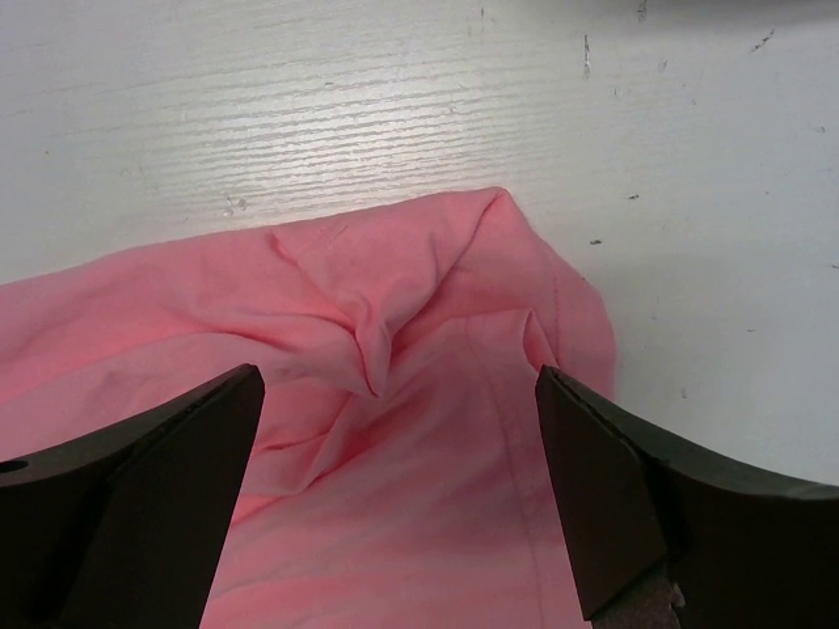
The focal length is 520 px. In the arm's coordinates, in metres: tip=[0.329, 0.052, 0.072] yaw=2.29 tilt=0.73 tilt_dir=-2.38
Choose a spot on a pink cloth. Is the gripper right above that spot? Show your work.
Pink cloth: pixel (397, 326)
Where the gripper would land: (409, 343)
Gap right in the image ≈ -0.004 m
Gap up in the image ≈ 0.006 m
Image right, in the arm's axes = (cos(yaw), sin(yaw)) = (cos(2.29), sin(2.29)) = (-0.659, 0.752)
Image up, in the arm's axes = (-sin(yaw), cos(yaw)) = (-0.752, -0.659)
Move = gap right · image right + gap up · image up = -0.004 · (-0.659, 0.752) + 0.006 · (-0.752, -0.659) = (-0.002, -0.007) m
Goal = tip + move = (0.329, 0.052) + (-0.002, -0.007) = (0.327, 0.045) m
Distance to move = √((-0.002)² + (-0.007)²) = 0.007 m
Lined up (within 0.02 m)? 0.007 < 0.02, so yes
